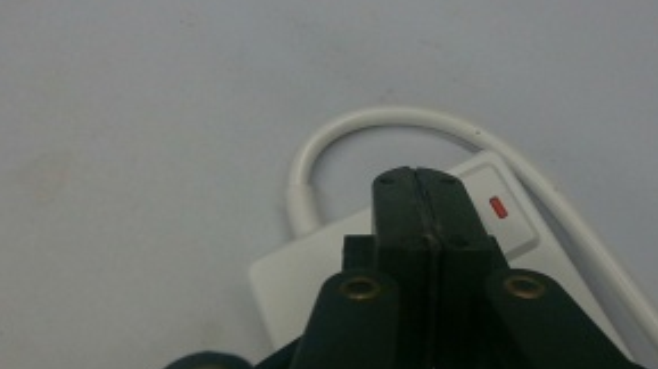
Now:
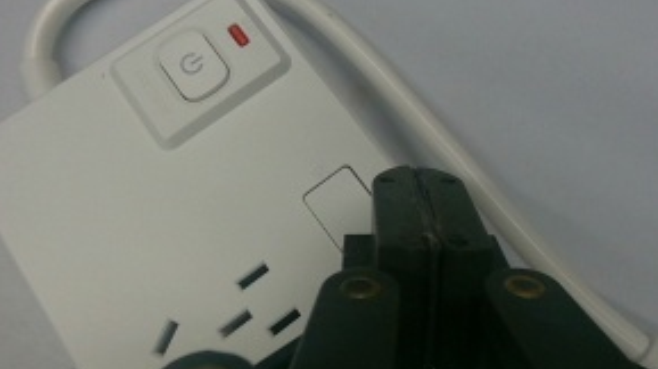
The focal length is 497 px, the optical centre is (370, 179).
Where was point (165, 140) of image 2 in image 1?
hidden
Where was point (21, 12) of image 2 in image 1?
[279, 134]
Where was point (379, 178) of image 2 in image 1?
on the gripper
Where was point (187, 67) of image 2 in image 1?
hidden
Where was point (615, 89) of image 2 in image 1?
out of view
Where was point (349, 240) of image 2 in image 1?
on the gripper
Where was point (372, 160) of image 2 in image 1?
hidden
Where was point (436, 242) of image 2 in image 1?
on the gripper
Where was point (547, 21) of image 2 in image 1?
out of view
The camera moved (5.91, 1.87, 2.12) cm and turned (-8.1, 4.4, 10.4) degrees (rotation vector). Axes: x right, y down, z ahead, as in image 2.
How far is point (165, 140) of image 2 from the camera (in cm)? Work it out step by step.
Same point in image 1: hidden, so can't triangulate
Estimated depth ≈ 12.0 cm
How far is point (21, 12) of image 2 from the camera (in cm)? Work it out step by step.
Same point in image 1: (279, 134)
Lens distortion: small
Without the rotation = (279, 134) rotated by (8.1, -4.4, -10.4) degrees = (223, 82)
Parallax in x = 223 - 21 = 202 px
Pixels from centre = 223 - 370 = -147 px
Depth = (focal length · move right - pixels from centre · move ahead) / parallax = (497 · 5.91 - (-147) · 2.12) / 202 = (2937.27 - (-311.64)) / 202 = 3248.91 / 202 = 16.1 cm
